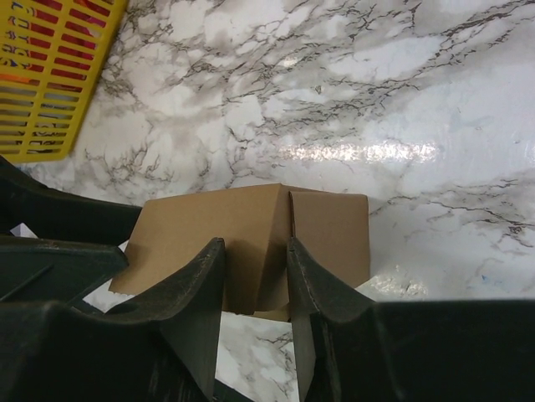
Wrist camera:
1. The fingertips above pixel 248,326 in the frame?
Yes.
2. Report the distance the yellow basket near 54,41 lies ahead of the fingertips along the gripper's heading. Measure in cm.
Estimated 29.0 cm.
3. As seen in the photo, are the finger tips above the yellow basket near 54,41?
No.
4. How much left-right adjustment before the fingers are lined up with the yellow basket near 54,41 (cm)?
23.1 cm to the left, roughly.
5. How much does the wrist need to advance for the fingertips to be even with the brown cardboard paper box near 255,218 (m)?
0.010 m from the fingertips.
